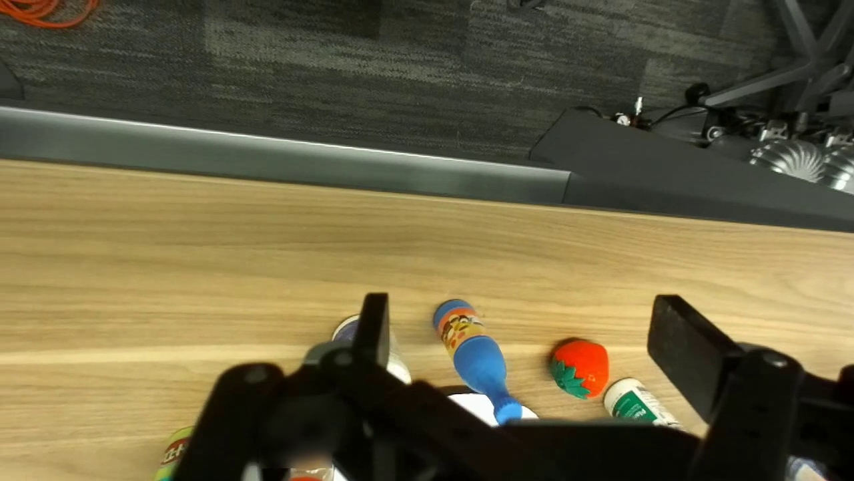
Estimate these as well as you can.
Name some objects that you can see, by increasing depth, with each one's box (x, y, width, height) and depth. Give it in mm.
- blue toy bowling pin: [433, 299, 89, 125], 311 mm
- red toy strawberry: [550, 339, 58, 60], 390 mm
- white cylindrical container: [604, 378, 82, 53], 444 mm

